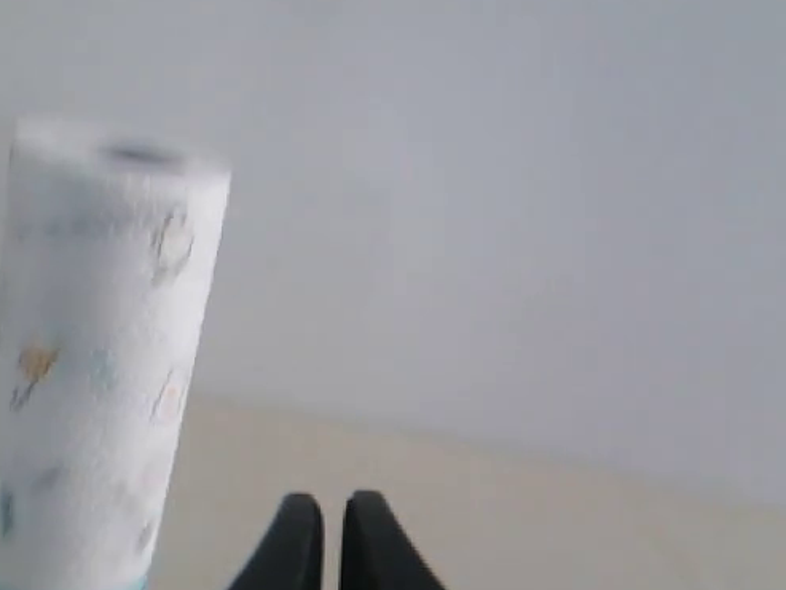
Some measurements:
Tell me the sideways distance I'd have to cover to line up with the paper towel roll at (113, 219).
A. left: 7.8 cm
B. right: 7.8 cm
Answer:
A
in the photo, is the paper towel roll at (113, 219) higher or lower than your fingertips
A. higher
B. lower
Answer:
A
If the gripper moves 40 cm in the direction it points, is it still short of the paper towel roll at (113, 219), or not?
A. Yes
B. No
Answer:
B
